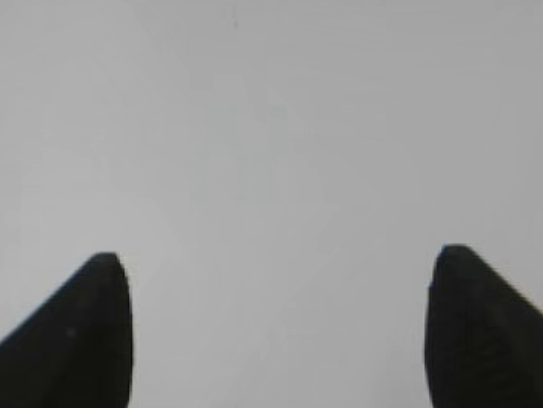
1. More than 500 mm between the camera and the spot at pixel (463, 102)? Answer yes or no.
No
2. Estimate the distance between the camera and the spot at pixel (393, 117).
About 390 mm
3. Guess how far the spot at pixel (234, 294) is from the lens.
About 347 mm
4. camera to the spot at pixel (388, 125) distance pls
About 388 mm
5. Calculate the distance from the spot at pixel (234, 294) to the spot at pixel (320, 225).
About 53 mm
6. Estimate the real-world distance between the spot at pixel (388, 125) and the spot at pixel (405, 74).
About 35 mm
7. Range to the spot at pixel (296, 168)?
About 377 mm
